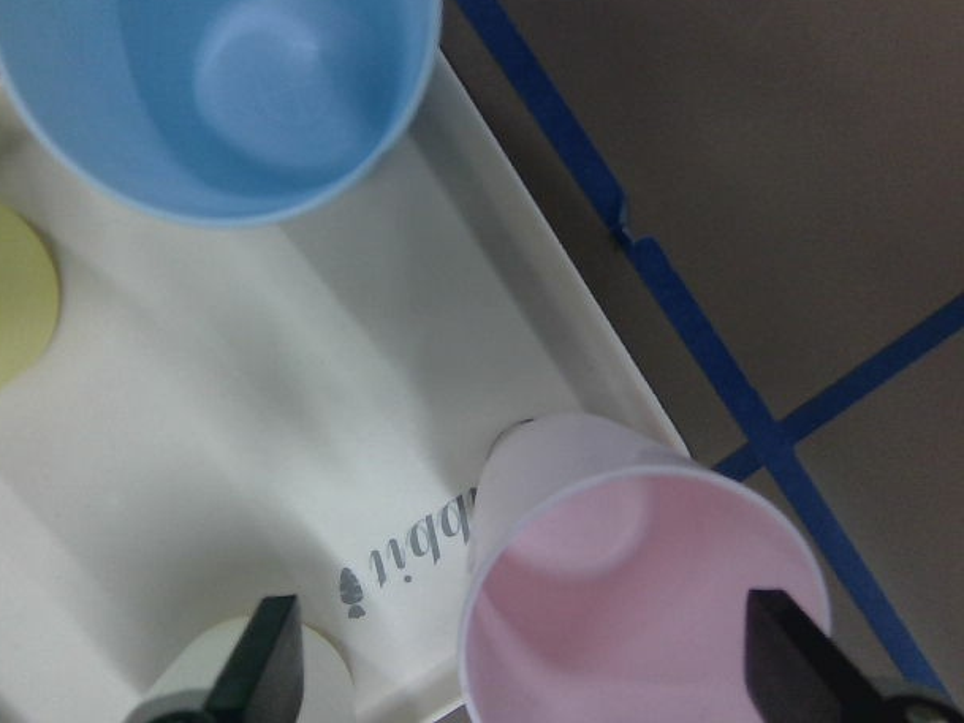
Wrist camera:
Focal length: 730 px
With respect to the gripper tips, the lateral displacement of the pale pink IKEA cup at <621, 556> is 4 cm right.
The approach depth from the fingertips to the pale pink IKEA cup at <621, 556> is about 7 cm.
